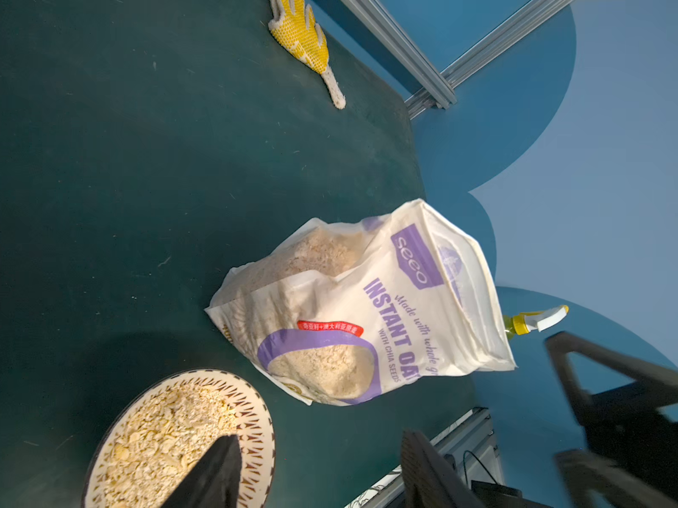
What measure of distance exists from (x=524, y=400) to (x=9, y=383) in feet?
2.49

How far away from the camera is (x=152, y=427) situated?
0.16 metres

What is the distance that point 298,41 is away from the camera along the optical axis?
42.1 centimetres

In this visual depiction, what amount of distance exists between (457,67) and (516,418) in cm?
72.3

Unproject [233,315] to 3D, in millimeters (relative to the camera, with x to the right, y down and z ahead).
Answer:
(-80, 44, 207)

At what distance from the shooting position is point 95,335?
18.6 cm

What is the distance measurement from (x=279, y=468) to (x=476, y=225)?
0.60 metres

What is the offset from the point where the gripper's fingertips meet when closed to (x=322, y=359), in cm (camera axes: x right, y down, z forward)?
(-0.5, 0.6, 8.4)

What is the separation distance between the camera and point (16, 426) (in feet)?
0.49

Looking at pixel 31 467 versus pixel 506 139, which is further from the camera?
pixel 506 139

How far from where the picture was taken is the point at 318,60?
0.46m

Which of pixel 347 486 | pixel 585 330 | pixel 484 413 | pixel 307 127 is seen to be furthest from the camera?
pixel 484 413

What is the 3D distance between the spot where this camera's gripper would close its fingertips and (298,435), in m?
0.23

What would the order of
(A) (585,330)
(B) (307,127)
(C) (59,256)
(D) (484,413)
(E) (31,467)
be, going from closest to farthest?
(E) (31,467) → (C) (59,256) → (B) (307,127) → (A) (585,330) → (D) (484,413)

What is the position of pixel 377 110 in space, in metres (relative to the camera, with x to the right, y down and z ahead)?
(0.075, -0.269, 0.598)

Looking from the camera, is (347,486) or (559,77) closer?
(347,486)

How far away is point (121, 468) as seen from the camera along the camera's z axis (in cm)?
14.9

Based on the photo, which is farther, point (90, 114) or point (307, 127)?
point (307, 127)

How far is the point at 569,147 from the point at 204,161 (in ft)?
2.08

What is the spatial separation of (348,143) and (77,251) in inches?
15.52

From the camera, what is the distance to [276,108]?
1.250ft

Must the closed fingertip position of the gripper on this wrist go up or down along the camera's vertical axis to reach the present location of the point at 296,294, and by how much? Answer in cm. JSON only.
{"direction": "up", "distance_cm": 3.3}

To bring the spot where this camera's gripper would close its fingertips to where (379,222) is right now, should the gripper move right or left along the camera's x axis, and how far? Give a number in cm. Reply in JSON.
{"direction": "right", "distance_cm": 2.8}

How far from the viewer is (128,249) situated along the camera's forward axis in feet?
0.70

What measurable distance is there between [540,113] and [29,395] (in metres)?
0.80

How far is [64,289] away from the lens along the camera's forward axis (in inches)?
7.12

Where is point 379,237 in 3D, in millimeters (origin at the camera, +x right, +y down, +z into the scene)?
(22, -8, 164)
